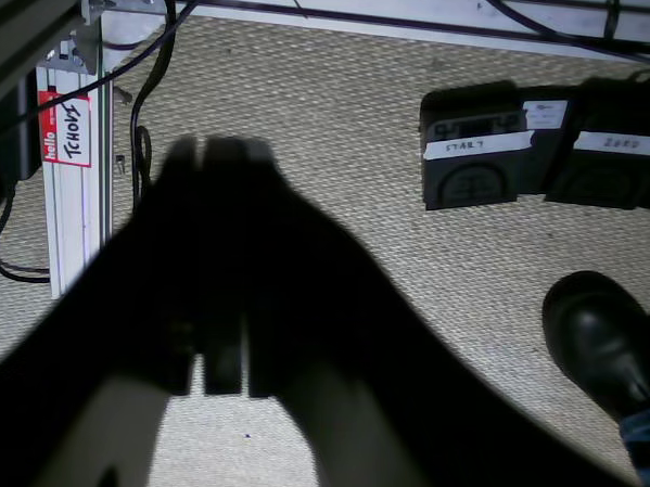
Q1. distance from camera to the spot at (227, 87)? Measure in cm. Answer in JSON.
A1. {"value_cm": 60.9}

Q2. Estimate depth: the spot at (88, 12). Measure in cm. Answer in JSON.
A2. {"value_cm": 44.5}

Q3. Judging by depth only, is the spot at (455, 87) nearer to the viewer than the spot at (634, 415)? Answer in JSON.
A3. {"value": true}

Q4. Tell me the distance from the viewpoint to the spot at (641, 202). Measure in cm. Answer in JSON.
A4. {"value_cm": 68.6}

